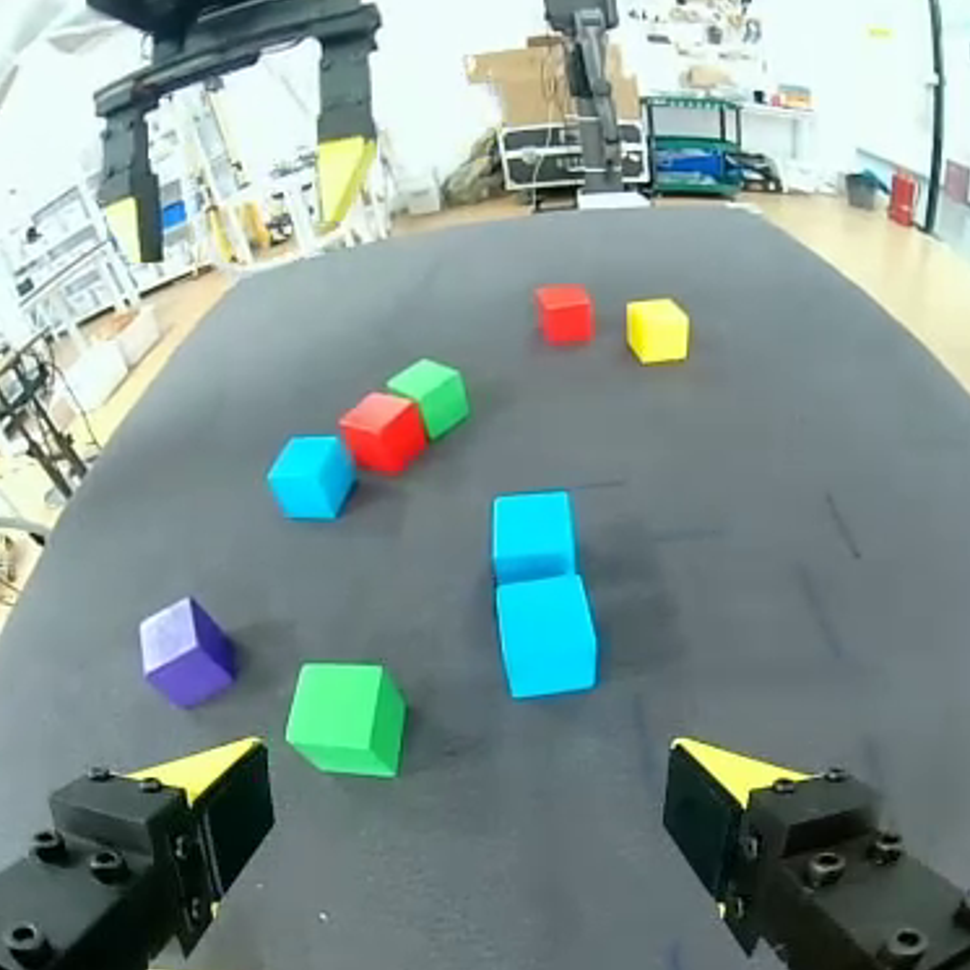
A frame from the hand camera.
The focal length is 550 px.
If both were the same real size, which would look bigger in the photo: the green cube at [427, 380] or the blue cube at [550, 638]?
The blue cube.
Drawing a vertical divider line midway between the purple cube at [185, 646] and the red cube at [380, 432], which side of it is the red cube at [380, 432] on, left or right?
Right.
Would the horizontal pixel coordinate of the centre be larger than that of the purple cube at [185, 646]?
Yes.
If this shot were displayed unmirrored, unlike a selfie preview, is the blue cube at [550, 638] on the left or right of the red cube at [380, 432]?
Right.
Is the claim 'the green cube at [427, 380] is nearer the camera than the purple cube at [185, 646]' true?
No.
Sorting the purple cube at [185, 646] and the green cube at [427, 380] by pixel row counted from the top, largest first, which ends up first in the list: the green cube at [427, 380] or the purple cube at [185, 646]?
The purple cube.
